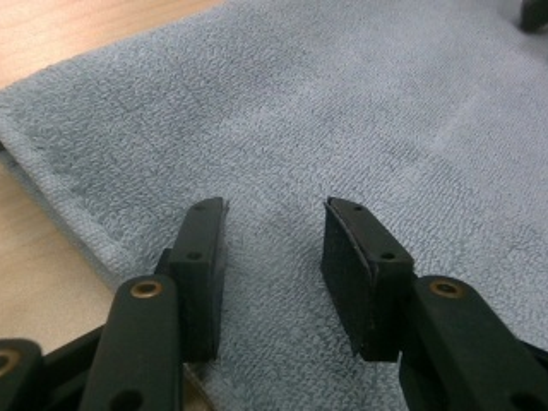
whats closer to the camera the spot at x=512, y=259 or the spot at x=487, y=166
spot at x=512, y=259
the depth at the spot at x=449, y=59, in mm? A rough figure will do.
209
Along the viewing direction, how far away is the spot at x=244, y=79, in mm? A rough figure will do.
145
Which lies at the greater depth: the spot at x=238, y=334 or the spot at x=386, y=79?
spot at x=386, y=79
The spot at x=334, y=382: more than 60 mm from the lens or not?
Yep
How far does the spot at x=449, y=59 sit from the spot at x=238, y=334, in mm? A rough figure will do.
193
Measure the spot at x=334, y=382 to the spot at x=386, y=79, straight line. Answer in mm. A rough figure will do.
143
